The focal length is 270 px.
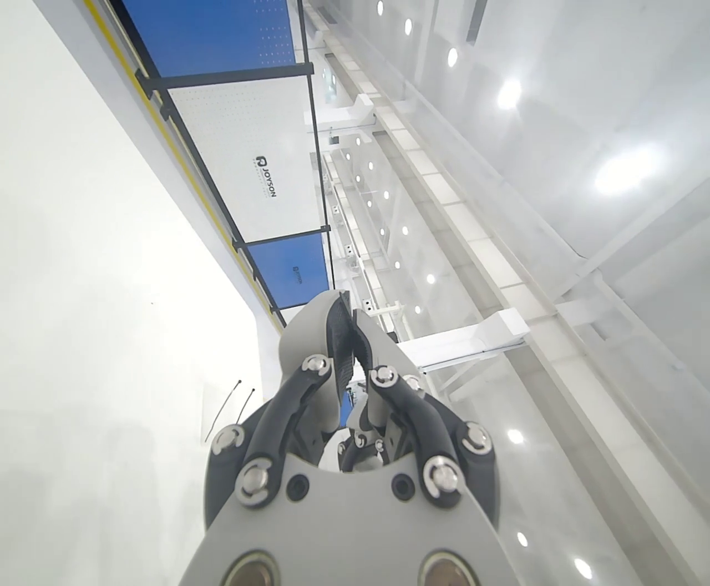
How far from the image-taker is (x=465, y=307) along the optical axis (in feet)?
15.481

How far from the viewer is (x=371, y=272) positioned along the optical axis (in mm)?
7071

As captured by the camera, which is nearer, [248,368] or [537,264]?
[248,368]

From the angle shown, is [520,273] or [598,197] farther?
[520,273]

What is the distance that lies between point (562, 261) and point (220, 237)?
12.814 ft

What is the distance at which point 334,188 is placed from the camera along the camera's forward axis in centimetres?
745.6

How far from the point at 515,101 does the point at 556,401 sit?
392.1 centimetres

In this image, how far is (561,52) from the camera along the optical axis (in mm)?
2594

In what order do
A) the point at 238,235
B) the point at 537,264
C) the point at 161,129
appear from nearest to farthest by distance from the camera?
the point at 161,129
the point at 238,235
the point at 537,264

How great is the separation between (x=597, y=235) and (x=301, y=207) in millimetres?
3198

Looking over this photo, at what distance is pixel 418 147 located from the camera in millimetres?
5071

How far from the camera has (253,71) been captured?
4.925ft

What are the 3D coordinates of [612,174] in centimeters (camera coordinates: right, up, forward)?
(267.6, 137.8, 246.0)

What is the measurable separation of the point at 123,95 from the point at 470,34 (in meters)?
4.764

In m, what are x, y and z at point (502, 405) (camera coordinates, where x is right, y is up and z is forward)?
(2.435, -1.551, 4.012)

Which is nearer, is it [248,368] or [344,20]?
[248,368]

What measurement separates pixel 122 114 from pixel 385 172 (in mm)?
6002

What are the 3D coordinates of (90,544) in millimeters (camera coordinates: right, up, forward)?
(-196, -176, 173)

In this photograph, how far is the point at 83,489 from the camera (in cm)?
18.2

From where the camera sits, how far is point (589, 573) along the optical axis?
113.33 inches

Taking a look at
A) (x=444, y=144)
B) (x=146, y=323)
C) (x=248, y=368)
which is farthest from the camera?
(x=444, y=144)

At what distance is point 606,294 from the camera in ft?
8.697

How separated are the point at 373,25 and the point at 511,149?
513.8 centimetres
